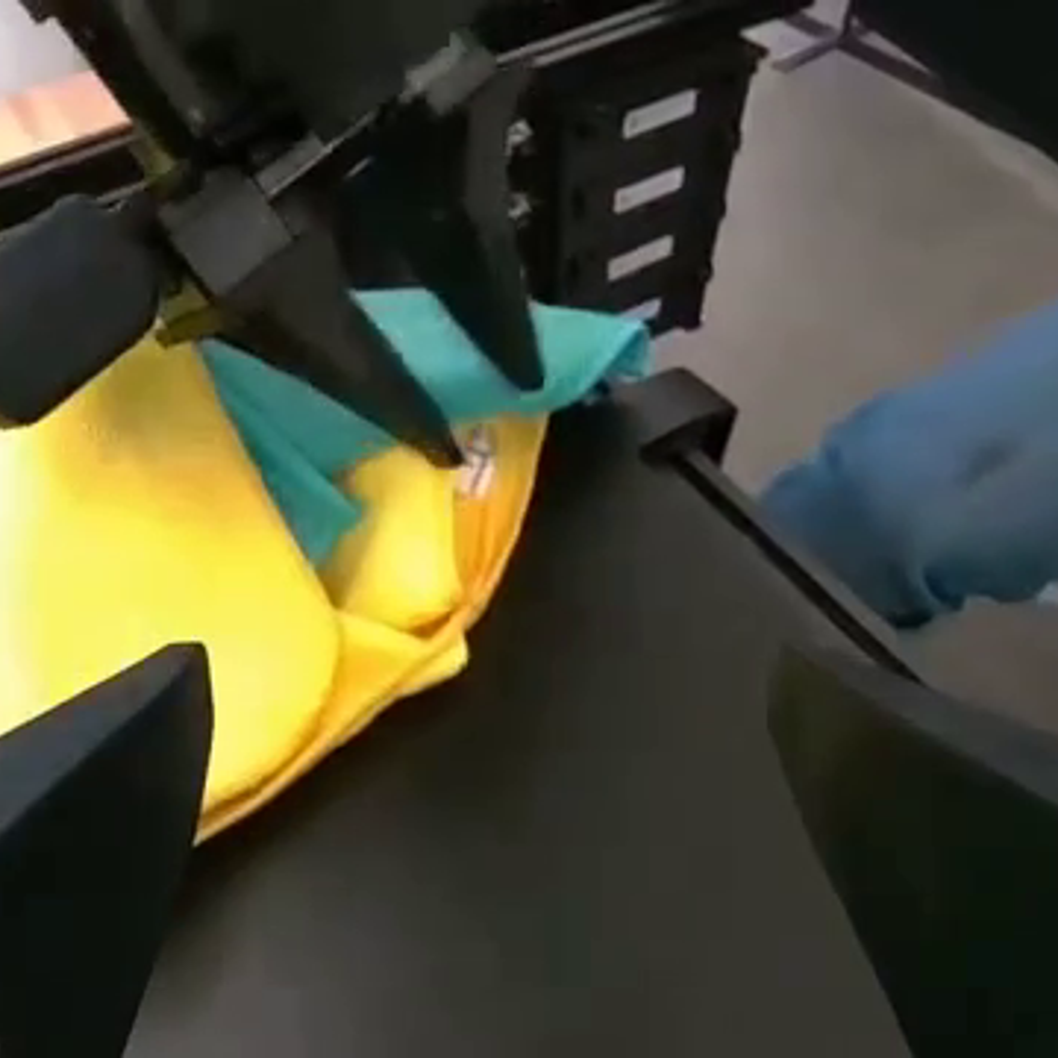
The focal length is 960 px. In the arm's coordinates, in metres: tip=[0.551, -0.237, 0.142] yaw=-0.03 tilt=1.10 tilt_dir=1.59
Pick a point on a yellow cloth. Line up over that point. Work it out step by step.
Yellow cloth: pixel (86, 545)
Going straight down, the gripper lands at: (510, 1036)
Error right in the image ≈ -0.101 m
Error up in the image ≈ 0.105 m
Image right, in the arm's axes = (cos(yaw), sin(yaw)) = (cos(-0.03), sin(-0.03)) = (1.000, -0.030)
Image up, in the arm's axes = (-sin(yaw), cos(yaw)) = (0.030, 1.000)
Move = error right * image right + error up * image up = -0.101 * (1.000, -0.030) + 0.105 * (0.030, 1.000) = (-0.098, 0.108) m
Goal = tip + move = (0.551, -0.237) + (-0.098, 0.108) = (0.453, -0.129) m
Length of the move = sqrt((-0.098)^2 + 0.108^2) = 0.146 m
Lined up to begin with (within 0.02 m)? 0.146 >= 0.02, so no
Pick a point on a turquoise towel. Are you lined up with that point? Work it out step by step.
Turquoise towel: pixel (307, 436)
Going straight down, the gripper lands at: (510, 1036)
Error right in the image ≈ -0.047 m
Error up in the image ≈ 0.145 m
Image right, in the arm's axes = (cos(yaw), sin(yaw)) = (cos(-0.03), sin(-0.03)) = (1.000, -0.030)
Image up, in the arm's axes = (-sin(yaw), cos(yaw)) = (0.030, 1.000)
Move = error right * image right + error up * image up = -0.047 * (1.000, -0.030) + 0.145 * (0.030, 1.000) = (-0.043, 0.146) m
Goal = tip + move = (0.551, -0.237) + (-0.043, 0.146) = (0.508, -0.091) m
Length of the move = sqrt((-0.043)^2 + 0.146^2) = 0.152 m
Lined up (within 0.02 m)? 0.152 >= 0.02, so no
